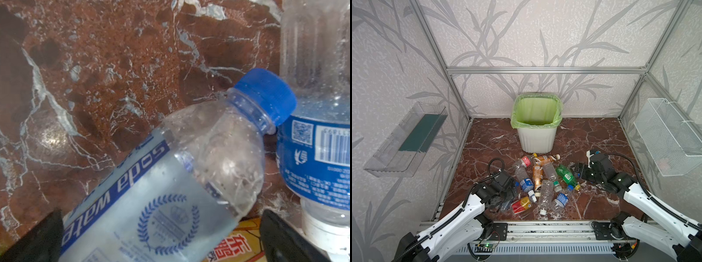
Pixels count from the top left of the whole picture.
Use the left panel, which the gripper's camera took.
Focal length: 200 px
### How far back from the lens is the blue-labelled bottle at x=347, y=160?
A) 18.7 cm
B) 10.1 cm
B

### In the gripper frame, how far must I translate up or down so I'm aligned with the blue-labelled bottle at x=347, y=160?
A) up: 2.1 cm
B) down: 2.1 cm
A

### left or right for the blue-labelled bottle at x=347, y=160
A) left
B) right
B

